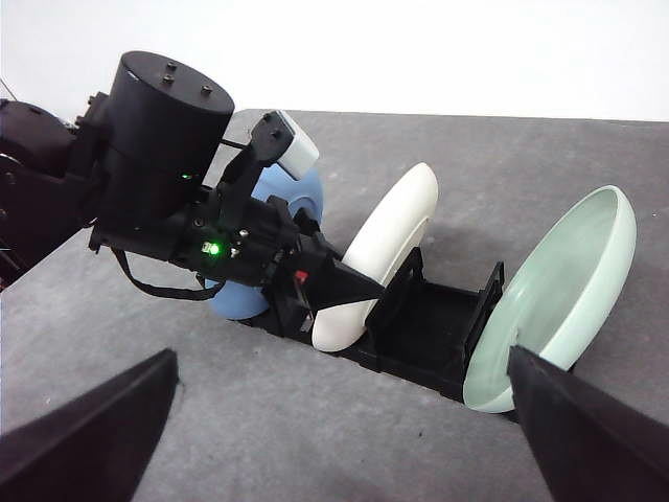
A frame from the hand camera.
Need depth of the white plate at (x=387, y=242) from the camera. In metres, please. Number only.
0.351
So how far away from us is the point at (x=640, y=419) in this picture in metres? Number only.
0.083
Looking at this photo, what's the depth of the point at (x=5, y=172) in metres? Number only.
0.262
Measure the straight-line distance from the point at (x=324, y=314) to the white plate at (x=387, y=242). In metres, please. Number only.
0.086
